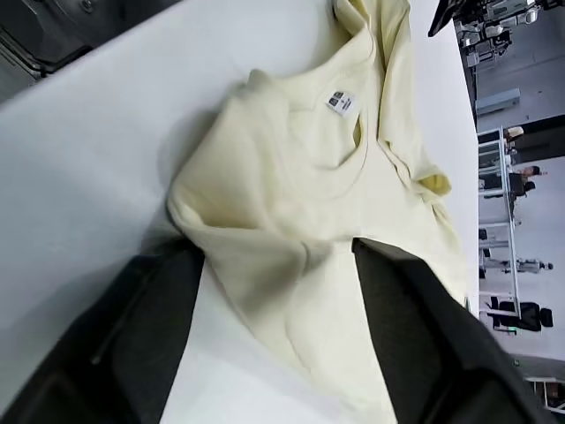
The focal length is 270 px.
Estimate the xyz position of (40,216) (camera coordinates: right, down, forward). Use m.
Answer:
(-0.057, -0.002, 0.063)

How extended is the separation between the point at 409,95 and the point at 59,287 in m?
0.282

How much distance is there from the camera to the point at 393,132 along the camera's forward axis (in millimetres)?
221

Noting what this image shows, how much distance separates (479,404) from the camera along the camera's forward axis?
4.9 cm

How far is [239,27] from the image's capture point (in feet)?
0.363

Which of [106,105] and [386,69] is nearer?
[106,105]

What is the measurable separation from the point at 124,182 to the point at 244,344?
0.231ft

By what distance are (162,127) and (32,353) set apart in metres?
0.066

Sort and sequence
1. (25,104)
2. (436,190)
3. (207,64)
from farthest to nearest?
(436,190) > (207,64) > (25,104)

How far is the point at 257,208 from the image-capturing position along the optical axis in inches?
3.53

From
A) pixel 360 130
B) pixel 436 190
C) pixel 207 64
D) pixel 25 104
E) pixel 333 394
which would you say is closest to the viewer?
pixel 25 104

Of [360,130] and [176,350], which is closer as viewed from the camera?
[176,350]

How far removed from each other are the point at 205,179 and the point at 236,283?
3.6 cm

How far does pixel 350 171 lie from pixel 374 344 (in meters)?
0.108

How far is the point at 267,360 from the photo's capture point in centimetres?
11.1

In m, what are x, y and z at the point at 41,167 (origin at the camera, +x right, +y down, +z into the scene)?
(-0.057, -0.014, 0.063)

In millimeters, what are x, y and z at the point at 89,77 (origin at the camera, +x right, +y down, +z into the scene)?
(-51, -40, 71)

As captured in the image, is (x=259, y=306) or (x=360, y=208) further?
(x=360, y=208)

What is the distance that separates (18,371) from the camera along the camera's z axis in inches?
2.30

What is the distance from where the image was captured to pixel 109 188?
72 mm

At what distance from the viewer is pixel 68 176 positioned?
2.63 inches

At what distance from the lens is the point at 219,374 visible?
0.316 feet
